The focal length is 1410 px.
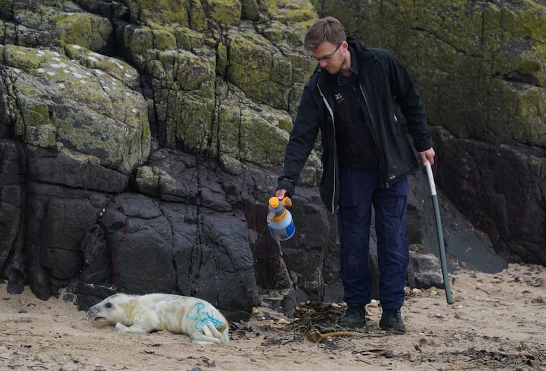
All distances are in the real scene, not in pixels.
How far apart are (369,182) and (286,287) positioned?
3275mm

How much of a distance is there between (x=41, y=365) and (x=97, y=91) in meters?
5.55

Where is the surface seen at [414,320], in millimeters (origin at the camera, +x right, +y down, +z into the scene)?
(1373, 1310, 13679)

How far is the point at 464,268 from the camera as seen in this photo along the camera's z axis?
18.2 meters

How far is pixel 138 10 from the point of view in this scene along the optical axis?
16.3m

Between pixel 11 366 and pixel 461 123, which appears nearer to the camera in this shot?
pixel 11 366

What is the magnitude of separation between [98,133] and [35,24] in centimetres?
192

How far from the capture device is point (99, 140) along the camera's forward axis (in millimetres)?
13969

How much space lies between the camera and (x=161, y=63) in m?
15.7

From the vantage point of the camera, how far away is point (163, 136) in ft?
51.1

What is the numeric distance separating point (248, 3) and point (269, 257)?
4.04 meters

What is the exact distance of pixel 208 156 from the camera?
51.4 ft

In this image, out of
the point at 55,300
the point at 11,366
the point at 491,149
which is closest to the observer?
the point at 11,366

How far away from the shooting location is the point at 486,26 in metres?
19.1

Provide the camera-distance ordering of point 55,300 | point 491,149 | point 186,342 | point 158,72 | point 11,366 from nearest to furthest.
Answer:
point 11,366, point 186,342, point 55,300, point 158,72, point 491,149

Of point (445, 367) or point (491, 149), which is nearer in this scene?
point (445, 367)

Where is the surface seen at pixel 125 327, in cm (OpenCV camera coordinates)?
(-125, 120, 1196)

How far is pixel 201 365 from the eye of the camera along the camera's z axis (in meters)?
9.57

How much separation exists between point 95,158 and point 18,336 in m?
3.33

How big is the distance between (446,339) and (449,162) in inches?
323

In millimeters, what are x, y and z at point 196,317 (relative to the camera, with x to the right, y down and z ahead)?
(-618, 1070, 11460)

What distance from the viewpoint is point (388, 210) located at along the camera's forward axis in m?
12.2
